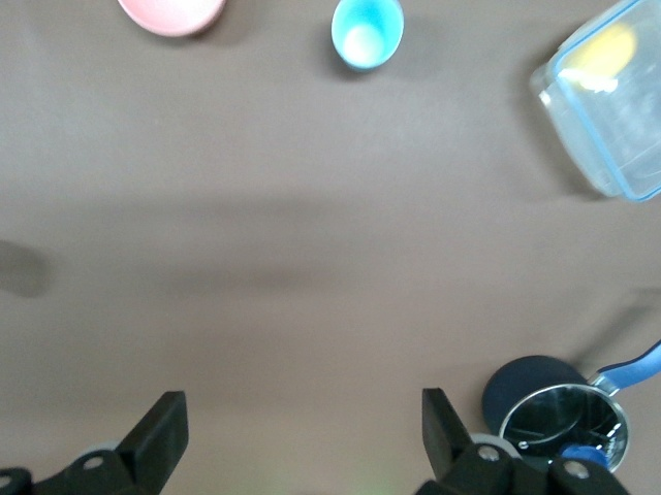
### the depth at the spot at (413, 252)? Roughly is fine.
About 56 centimeters from the camera.

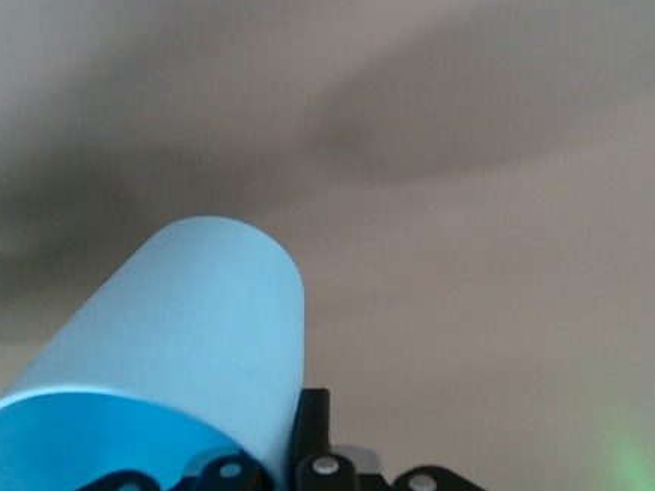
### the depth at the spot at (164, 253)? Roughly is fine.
About 16 centimeters from the camera.

